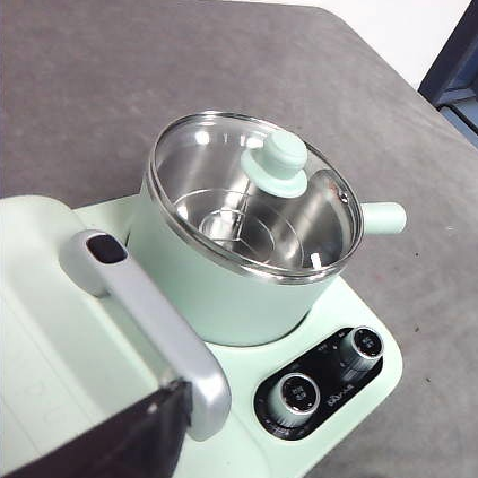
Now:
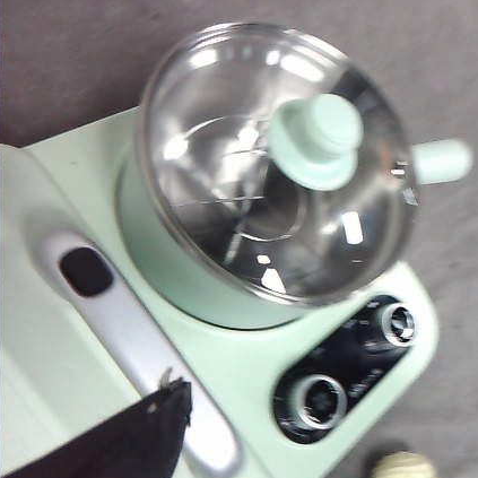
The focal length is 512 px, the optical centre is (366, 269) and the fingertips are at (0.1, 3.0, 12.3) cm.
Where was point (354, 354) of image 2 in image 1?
[327, 368]
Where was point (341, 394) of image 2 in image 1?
[317, 392]
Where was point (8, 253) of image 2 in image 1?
[44, 259]
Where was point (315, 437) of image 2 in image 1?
[297, 436]
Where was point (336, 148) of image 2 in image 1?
[290, 159]
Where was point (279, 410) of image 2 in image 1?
[262, 411]
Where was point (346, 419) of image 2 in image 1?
[325, 423]
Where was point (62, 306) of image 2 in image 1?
[84, 297]
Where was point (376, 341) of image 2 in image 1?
[347, 359]
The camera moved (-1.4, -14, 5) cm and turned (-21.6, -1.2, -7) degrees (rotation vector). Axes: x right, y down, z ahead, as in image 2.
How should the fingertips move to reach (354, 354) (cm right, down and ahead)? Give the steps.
Same point in image 1: (327, 368)
Lens distortion: small
Corrected for the turn = (327, 368) rotated by (21.6, 1.2, 7) degrees = (338, 168)
Shift in y = 168 - 354 = -186 px
Pixels from centre = 168 - 269 = -101 px
Depth = (focal length * move down - pixels from centre * move ahead) / shift = (512 * (-14) - (-101) * 5) / (-186) = (-7168 - (-505)) / (-186) = -6663 / (-186) = 35.8 cm
Right of the camera = (x - centre x) * depth / focal length = (354 - 366) * 35.8 / 512 = -0.8 cm
Down from the camera = (y - centre y) * depth / focal length = (354 - 269) * 35.8 / 512 = 5.9 cm
From the fingertips = (right, down, depth) - fingertips = (-0.8, 5.9, 35.8) - (0.1, 3.0, 12.3) = (-0.9, 2.9, 23.5) cm
Between the fingers? no
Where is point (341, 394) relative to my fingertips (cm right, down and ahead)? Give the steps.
Same point in image 1: (317, 392)
Lens distortion: small
Corrected for the turn = (317, 392) rotated by (21.6, 1.2, 7) degrees = (326, 191)
Shift in y = 191 - 394 = -203 px
Pixels from centre = 191 - 269 = -78 px
Depth = (focal length * move down - pixels from centre * move ahead) / shift = (512 * (-14) - (-78) * 5) / (-203) = (-7168 - (-390)) / (-203) = -6778 / (-203) = 33.4 cm
Right of the camera = (x - centre x) * depth / focal length = (341 - 366) * 33.4 / 512 = -1.6 cm
Down from the camera = (y - centre y) * depth / focal length = (394 - 269) * 33.4 / 512 = 8.2 cm
From the fingertips = (right, down, depth) - fingertips = (-1.6, 8.2, 33.4) - (0.1, 3.0, 12.3) = (-1.7, 5.2, 21.1) cm
Between the fingers? no
